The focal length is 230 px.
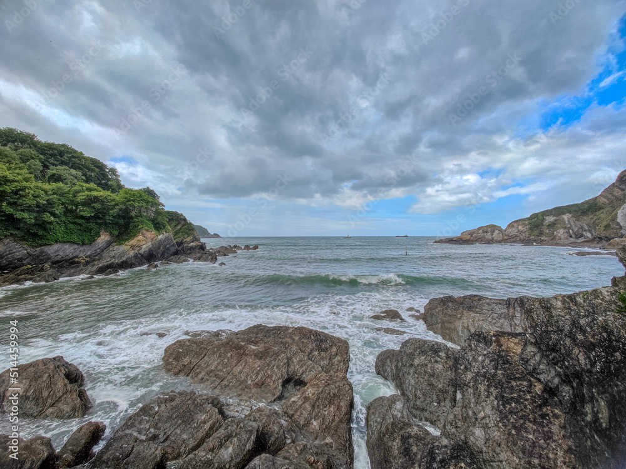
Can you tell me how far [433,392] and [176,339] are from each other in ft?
32.6

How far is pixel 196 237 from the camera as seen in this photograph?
163ft

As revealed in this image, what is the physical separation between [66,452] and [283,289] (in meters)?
15.6

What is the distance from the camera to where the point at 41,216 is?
72.1 ft

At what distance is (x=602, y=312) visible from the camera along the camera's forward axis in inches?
149

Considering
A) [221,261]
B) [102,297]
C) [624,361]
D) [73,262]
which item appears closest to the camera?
[624,361]

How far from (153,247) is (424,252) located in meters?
54.9

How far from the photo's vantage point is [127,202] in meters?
30.4

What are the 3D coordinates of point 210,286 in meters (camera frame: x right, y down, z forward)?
(-9.30, 4.75, 20.67)

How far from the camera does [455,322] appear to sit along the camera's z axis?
10.1 m

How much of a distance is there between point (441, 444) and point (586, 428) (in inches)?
79.4

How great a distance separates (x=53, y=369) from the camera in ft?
20.8

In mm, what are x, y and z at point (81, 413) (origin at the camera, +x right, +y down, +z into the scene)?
(-5892, 4552, 5797)

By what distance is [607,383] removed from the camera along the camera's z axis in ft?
11.0

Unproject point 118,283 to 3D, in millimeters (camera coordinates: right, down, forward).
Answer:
(-18341, 4622, 21406)

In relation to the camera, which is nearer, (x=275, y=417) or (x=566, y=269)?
(x=275, y=417)

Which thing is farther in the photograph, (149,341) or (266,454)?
(149,341)

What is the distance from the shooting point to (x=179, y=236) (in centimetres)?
4569

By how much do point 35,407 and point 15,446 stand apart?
228 cm

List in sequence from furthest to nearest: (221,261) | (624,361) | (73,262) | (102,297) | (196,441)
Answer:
(221,261) → (73,262) → (102,297) → (196,441) → (624,361)

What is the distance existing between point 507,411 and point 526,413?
24 centimetres

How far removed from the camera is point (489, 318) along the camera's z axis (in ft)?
30.5

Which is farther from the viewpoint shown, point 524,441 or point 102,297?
point 102,297
